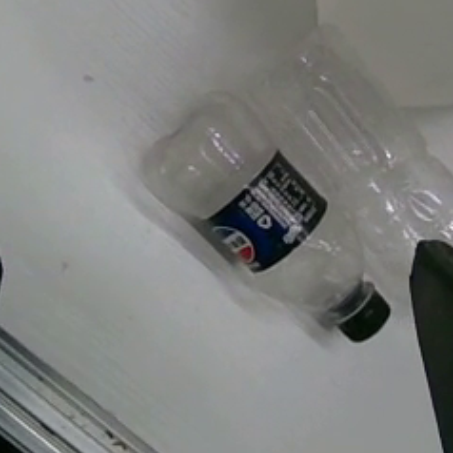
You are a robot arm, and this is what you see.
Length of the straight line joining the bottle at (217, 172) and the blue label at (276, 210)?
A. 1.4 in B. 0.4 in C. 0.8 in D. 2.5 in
A
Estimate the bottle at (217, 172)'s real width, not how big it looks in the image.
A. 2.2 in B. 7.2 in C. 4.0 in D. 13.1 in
A
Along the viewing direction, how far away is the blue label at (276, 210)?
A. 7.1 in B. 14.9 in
B
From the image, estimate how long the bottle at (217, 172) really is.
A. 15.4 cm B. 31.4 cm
A
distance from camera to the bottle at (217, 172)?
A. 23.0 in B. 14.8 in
B
